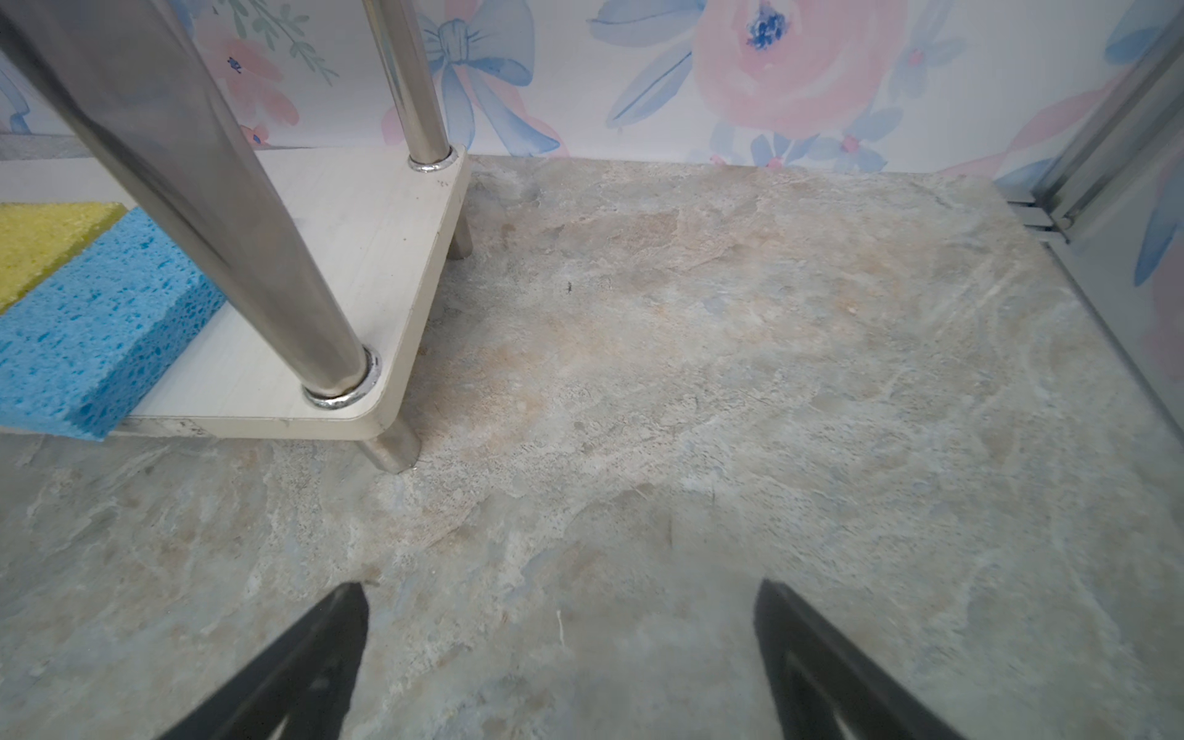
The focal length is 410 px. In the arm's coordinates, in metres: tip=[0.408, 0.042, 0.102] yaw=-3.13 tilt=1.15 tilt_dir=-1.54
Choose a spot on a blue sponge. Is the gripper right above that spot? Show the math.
Blue sponge: pixel (96, 320)
Where the gripper would land: (568, 658)
Error right in the image ≈ -0.192 m
Error up in the image ≈ 0.105 m
Image right, in the arm's axes = (cos(yaw), sin(yaw)) = (cos(-3.13), sin(-3.13)) = (-1.000, -0.012)
Image up, in the arm's axes = (-sin(yaw), cos(yaw)) = (0.012, -1.000)
Move = error right × image right + error up × image up = -0.192 × (-1.000, -0.012) + 0.105 × (0.012, -1.000) = (0.193, -0.103) m
Goal = tip + move = (0.408, 0.042) + (0.193, -0.103) = (0.601, -0.061) m
Distance to move = √(0.193² + (-0.103)²) = 0.219 m
Lined up (within 0.02 m)? 0.219 ≥ 0.02, so no
